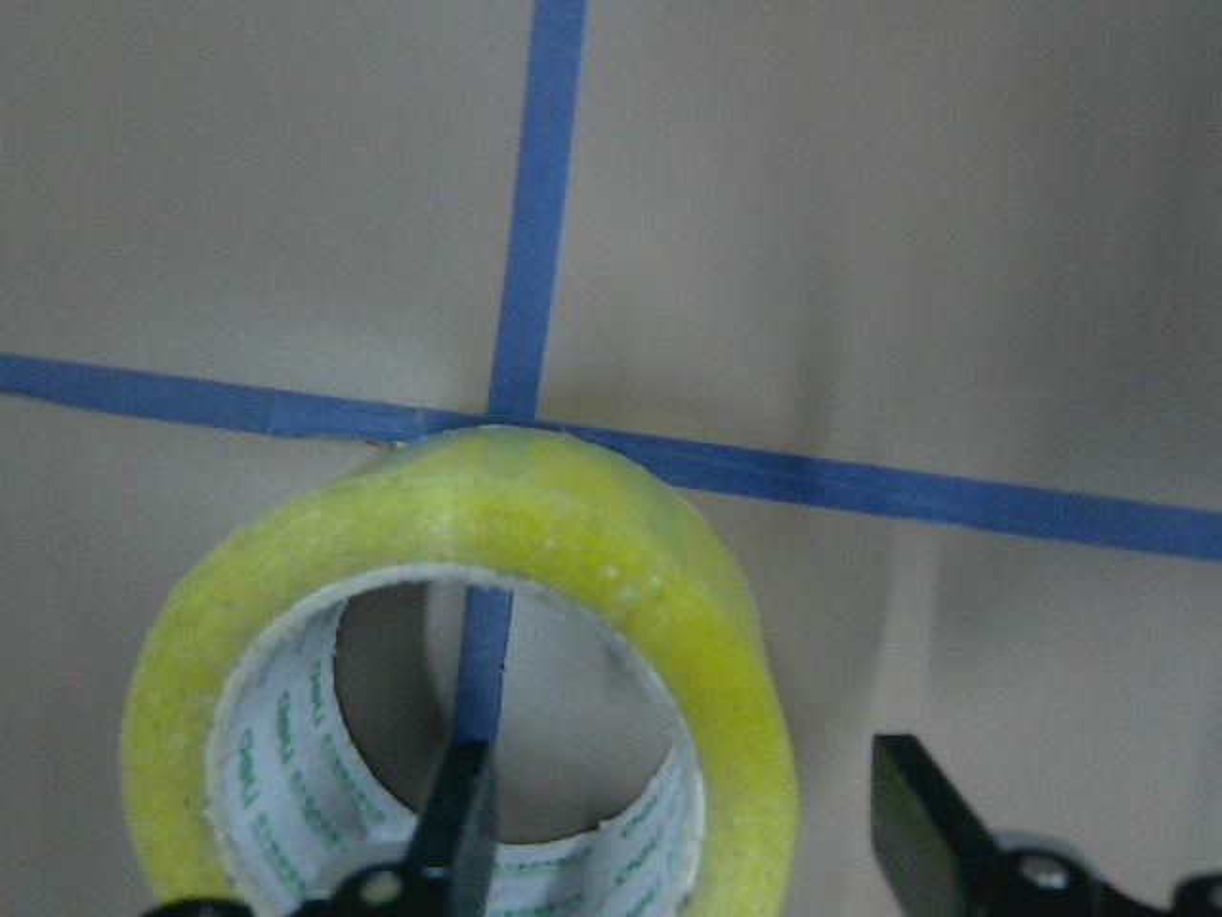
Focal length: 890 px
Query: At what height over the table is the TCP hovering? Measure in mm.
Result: 29
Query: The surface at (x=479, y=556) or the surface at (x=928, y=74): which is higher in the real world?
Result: surface at (x=479, y=556)
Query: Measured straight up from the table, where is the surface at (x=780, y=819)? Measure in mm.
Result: 48
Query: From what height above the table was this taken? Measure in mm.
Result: 178
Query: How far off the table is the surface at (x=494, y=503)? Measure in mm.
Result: 49
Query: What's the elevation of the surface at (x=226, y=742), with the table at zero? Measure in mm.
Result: 49
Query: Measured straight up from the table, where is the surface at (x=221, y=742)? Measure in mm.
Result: 49
